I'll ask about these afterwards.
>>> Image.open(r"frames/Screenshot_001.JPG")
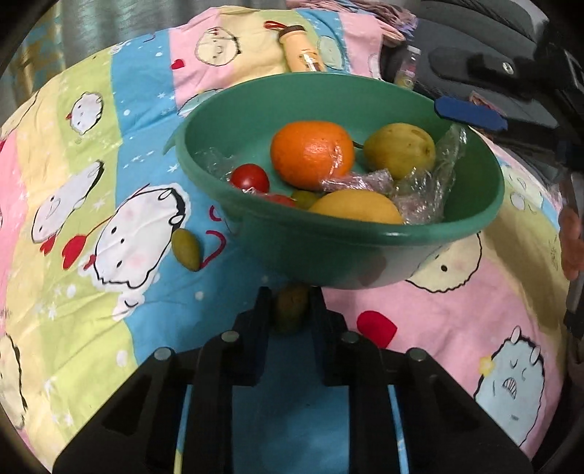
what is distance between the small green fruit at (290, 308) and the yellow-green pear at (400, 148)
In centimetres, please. 13.9 centimetres
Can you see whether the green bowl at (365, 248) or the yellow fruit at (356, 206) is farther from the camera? the yellow fruit
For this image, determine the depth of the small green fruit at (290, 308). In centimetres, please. 10.8 centimetres
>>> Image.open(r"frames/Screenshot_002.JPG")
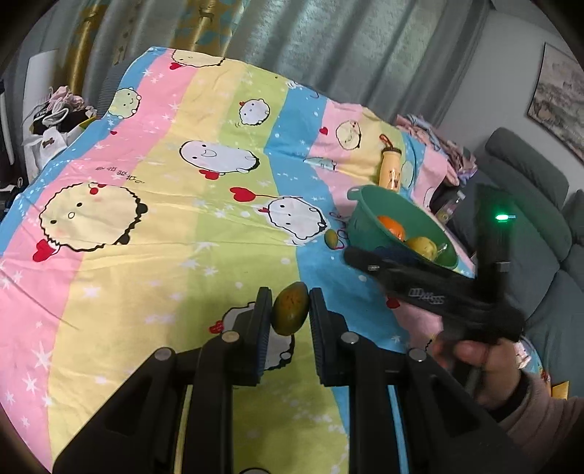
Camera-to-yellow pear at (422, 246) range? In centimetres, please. 34.5 centimetres
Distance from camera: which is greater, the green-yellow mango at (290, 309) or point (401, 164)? point (401, 164)
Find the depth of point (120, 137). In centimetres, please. 31.9 centimetres
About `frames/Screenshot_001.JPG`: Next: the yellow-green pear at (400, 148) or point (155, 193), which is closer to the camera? the yellow-green pear at (400, 148)
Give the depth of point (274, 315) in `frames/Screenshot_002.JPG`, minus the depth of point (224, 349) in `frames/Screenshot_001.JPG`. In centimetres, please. 3.8 centimetres
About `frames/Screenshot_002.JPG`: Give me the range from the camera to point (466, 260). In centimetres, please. 58.6 centimetres
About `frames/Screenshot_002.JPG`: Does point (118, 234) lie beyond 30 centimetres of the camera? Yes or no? no
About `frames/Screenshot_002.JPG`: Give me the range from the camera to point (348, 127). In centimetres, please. 56.9 centimetres
